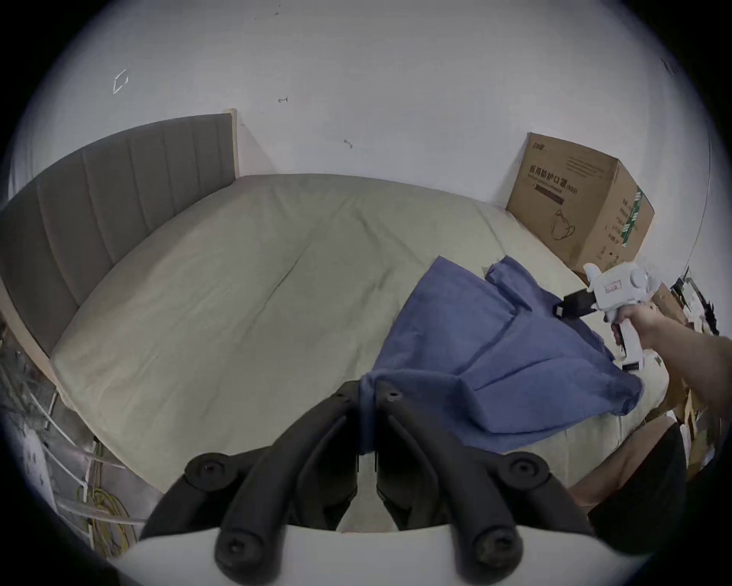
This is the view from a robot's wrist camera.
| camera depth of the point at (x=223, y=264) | 36 cm |
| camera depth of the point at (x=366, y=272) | 38 cm |
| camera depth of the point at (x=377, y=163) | 94 cm |
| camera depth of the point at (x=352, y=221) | 54 cm |
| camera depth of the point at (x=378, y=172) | 97 cm |
